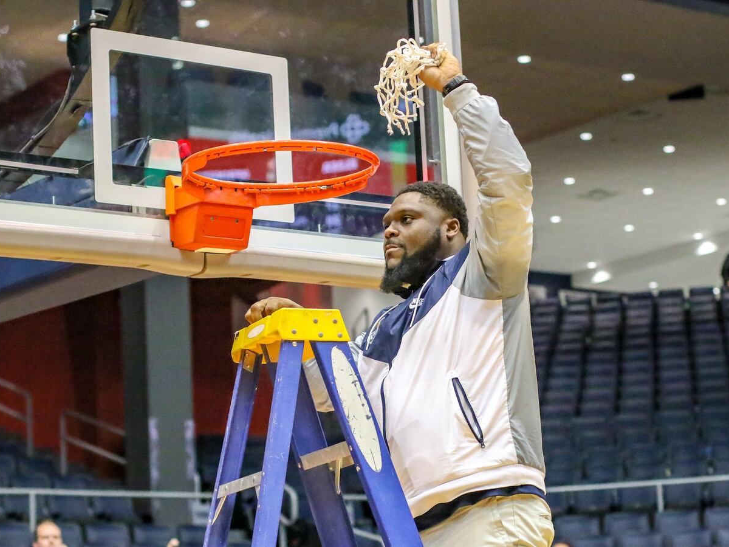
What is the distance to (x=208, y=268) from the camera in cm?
334

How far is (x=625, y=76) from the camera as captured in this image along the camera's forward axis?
42.5 ft

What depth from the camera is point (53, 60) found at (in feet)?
10.8

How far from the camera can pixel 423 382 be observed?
246cm

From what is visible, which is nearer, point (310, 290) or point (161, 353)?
point (161, 353)

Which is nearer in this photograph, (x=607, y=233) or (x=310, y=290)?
(x=310, y=290)

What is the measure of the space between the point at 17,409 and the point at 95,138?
11.1m

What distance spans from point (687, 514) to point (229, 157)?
7845mm

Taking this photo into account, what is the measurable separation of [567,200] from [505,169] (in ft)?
54.4

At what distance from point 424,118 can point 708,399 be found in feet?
34.7

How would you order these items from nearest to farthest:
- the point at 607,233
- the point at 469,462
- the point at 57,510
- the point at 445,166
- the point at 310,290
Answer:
the point at 469,462
the point at 445,166
the point at 57,510
the point at 310,290
the point at 607,233

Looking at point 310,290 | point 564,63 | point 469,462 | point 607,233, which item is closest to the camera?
point 469,462

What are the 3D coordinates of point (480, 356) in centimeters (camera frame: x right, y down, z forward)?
(24, 17, 243)

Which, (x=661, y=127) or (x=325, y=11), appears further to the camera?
(x=661, y=127)

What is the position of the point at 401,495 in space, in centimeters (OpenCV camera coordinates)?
(7, 44, 230)

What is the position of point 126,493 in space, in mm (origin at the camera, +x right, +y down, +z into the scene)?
(-1894, 1750, 9207)

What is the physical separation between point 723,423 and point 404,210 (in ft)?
35.5

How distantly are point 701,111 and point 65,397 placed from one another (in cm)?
874

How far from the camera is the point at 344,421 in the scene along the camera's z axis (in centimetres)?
233

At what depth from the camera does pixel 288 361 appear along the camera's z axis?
2333 millimetres

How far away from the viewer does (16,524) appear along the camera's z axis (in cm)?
858

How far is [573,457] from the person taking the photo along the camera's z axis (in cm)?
1197

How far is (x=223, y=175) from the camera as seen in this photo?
343cm
